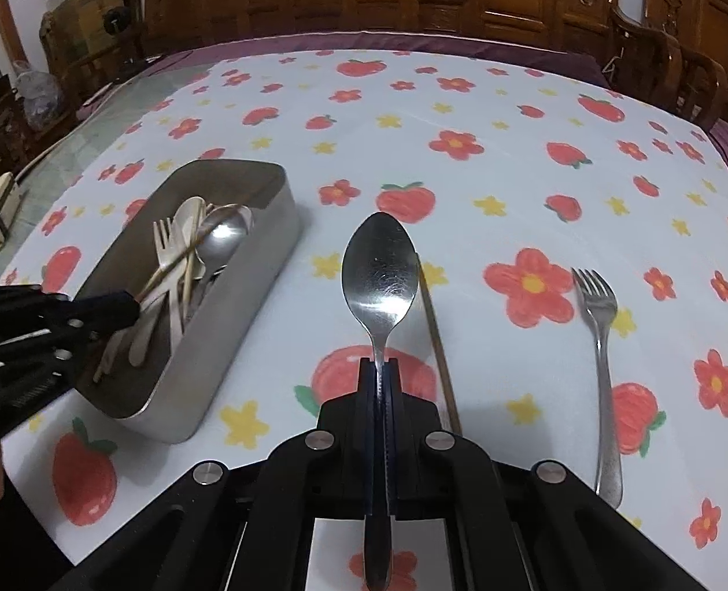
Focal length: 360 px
What distance is pixel (446, 230) from the camera at? [centimetres] No need to be exact. Return JSON. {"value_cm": 27}
What distance is pixel (148, 155) from the camera at? [centimetres] No need to be exact. Return JSON. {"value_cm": 41}
What distance is pixel (628, 442) from the camera at? [centimetres] No need to be exact. Return JSON. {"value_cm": 16}
